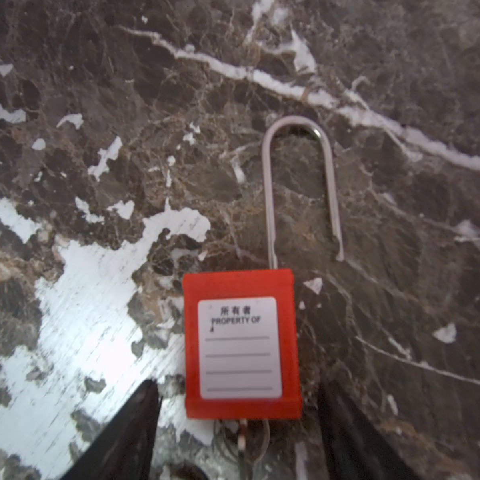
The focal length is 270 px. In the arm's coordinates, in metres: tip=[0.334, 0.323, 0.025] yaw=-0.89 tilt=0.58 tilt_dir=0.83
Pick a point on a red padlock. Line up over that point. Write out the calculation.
Red padlock: pixel (241, 345)
Going straight down, the gripper lands at: (233, 394)
Offset right in the picture ≈ 0.003 m
Offset up in the picture ≈ 0.017 m
Picture right, in the arm's axes = (cos(yaw), sin(yaw)) = (cos(-0.89), sin(-0.89)) = (0.629, -0.777)
Picture up, in the arm's axes = (-sin(yaw), cos(yaw)) = (0.777, 0.629)
Move = offset right × picture right + offset up × picture up = 0.003 × (0.629, -0.777) + 0.017 × (0.777, 0.629) = (0.015, 0.008) m
Target = tip + move = (0.334, 0.323) + (0.015, 0.008) = (0.349, 0.331) m
Distance to move = √(0.015² + 0.008²) = 0.017 m
Lined up already (within 0.02 m)? 0.017 < 0.02, so yes
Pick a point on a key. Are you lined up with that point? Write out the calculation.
Key: pixel (245, 440)
Going straight down, the gripper lands at: (233, 394)
Offset right in the picture ≈ 0.003 m
Offset up in the picture ≈ -0.023 m
Picture right, in the arm's axes = (cos(yaw), sin(yaw)) = (cos(-0.89), sin(-0.89)) = (0.629, -0.777)
Picture up, in the arm's axes = (-sin(yaw), cos(yaw)) = (0.777, 0.629)
Move = offset right × picture right + offset up × picture up = 0.003 × (0.629, -0.777) + (-0.023) × (0.777, 0.629) = (-0.016, -0.017) m
Target = tip + move = (0.334, 0.323) + (-0.016, -0.017) = (0.318, 0.306) m
Distance to move = √((-0.016)² + (-0.017)²) = 0.023 m
Lined up (within 0.02 m)? 0.023 ≥ 0.02, so no
